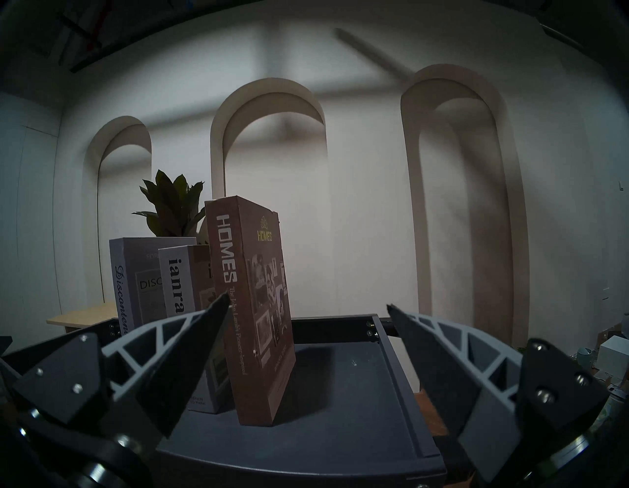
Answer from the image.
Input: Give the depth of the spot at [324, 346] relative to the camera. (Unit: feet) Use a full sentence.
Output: The z-distance from the camera to the spot at [324, 346] is 1.5 feet.
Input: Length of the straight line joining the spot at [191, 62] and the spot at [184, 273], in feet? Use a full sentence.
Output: A straight line from the spot at [191, 62] to the spot at [184, 273] would be 6.9 feet long.
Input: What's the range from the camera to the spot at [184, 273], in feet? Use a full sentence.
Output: The range from the camera to the spot at [184, 273] is 0.9 feet.
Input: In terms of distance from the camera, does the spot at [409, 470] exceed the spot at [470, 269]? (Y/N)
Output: N
